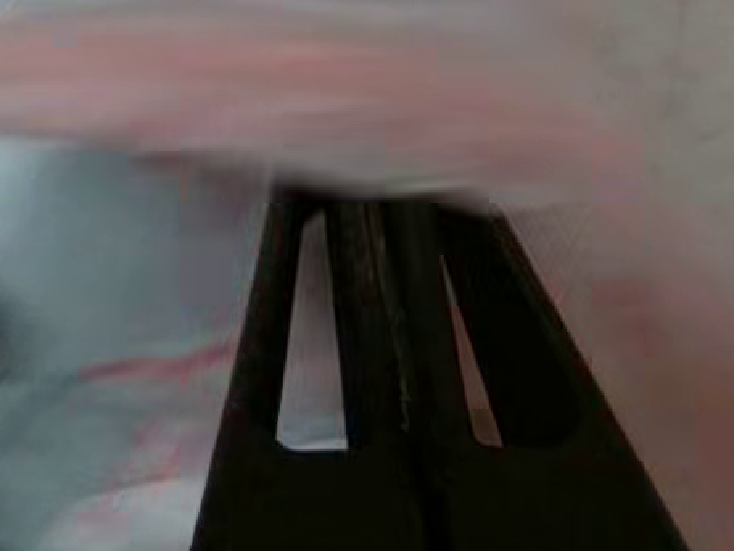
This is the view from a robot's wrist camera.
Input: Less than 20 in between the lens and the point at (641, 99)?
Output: yes
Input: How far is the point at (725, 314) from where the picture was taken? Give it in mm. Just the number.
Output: 389
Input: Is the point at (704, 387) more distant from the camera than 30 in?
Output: no
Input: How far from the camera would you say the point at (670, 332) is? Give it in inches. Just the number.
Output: 15.5
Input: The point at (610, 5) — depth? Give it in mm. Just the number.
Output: 382
